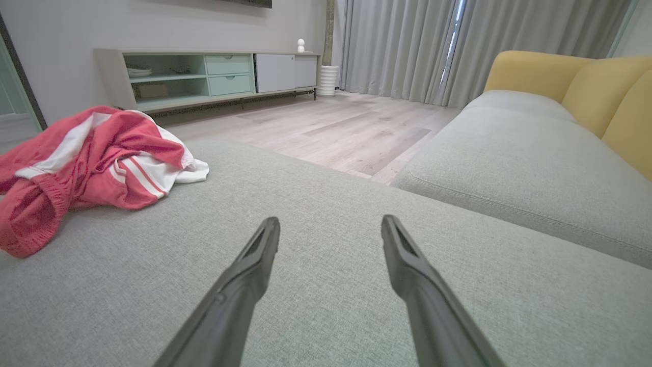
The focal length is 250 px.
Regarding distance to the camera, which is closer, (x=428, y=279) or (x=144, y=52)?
(x=428, y=279)

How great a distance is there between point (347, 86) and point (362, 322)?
408.3 cm

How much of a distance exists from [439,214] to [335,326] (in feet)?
0.686

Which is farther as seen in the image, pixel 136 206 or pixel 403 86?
pixel 403 86

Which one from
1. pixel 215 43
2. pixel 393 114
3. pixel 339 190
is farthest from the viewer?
pixel 393 114

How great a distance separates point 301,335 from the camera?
0.169 metres

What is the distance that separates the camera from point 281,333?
0.556 ft

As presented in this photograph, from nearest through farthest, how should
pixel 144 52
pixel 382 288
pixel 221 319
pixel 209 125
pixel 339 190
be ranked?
pixel 221 319 < pixel 382 288 < pixel 339 190 < pixel 144 52 < pixel 209 125

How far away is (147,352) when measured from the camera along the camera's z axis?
0.520ft

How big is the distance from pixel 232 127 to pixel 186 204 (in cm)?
179.0

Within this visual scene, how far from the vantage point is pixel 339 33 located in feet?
11.618

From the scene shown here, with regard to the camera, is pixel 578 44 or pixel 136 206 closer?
pixel 136 206

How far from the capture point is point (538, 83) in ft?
6.487

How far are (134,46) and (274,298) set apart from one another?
2.339 m

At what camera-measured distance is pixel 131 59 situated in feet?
5.476

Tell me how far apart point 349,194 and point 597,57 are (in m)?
3.556

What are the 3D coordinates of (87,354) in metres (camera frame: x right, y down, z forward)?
(-0.159, 0.100, 0.158)

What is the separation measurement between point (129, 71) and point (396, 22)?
119.75 inches

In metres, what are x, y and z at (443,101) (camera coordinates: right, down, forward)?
(1.508, -1.316, 3.189)

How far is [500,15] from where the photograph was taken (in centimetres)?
256.5

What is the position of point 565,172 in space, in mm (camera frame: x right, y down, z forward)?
(494, -65, 502)

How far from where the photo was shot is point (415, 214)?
12.24 inches

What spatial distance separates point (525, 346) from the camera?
0.165m
